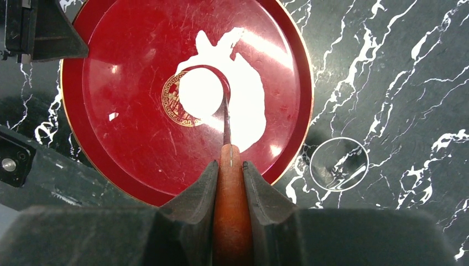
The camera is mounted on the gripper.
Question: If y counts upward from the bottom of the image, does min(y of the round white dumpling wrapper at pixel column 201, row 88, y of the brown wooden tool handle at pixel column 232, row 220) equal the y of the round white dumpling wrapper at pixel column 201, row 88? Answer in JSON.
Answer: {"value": "no"}

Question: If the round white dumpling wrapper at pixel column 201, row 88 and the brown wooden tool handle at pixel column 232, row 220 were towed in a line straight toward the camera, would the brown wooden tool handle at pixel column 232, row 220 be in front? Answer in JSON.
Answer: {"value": "yes"}

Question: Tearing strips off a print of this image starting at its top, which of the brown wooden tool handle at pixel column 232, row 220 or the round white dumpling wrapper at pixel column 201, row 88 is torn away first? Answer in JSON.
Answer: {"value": "the round white dumpling wrapper"}

